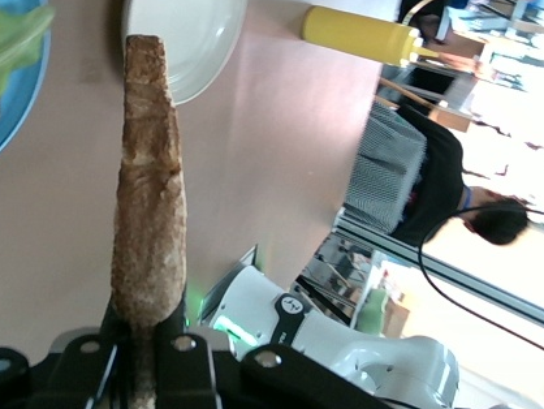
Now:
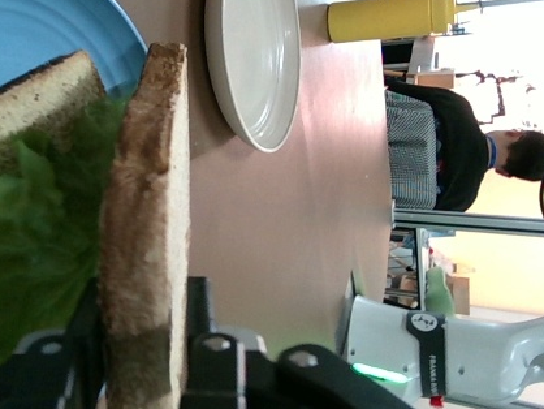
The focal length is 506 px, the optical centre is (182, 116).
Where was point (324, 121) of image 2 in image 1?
[266, 106]
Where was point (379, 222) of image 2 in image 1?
[313, 218]
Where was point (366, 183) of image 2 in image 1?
[307, 178]
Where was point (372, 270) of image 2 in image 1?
[286, 255]
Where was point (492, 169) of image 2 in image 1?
[458, 219]
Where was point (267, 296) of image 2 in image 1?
hidden
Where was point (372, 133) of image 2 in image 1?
[335, 137]
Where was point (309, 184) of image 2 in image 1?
[223, 151]
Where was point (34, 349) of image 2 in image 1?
on the gripper
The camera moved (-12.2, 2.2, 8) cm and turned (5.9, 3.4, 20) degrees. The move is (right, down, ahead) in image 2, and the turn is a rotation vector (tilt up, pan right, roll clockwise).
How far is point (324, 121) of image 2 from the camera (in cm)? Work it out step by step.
Match in image 1: (266, 106)
Lens distortion: small
With the camera's turn undone = (266, 106) rotated by (-5.9, -3.4, -20) degrees = (237, 134)
Shift in x = 237 - 324 = -87 px
Pixels from centre = 237 - 182 = 55 px
Depth = (focal length * move right - pixels from centre * move ahead) / shift = (506 * (-12.2) - 55 * 8) / (-87) = (-6173.2 - 440) / (-87) = -6613.2 / (-87) = 76.0 cm
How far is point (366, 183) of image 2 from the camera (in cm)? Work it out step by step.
Match in image 1: (307, 178)
Lens distortion: small
With the camera's turn undone = (307, 178) rotated by (-5.9, -3.4, -20) degrees = (300, 188)
Shift in x = 300 - 366 = -66 px
Pixels from centre = 300 - 182 = 118 px
Depth = (focal length * move right - pixels from centre * move ahead) / shift = (506 * (-12.2) - 118 * 8) / (-66) = (-6173.2 - 944) / (-66) = -7117.2 / (-66) = 107.8 cm
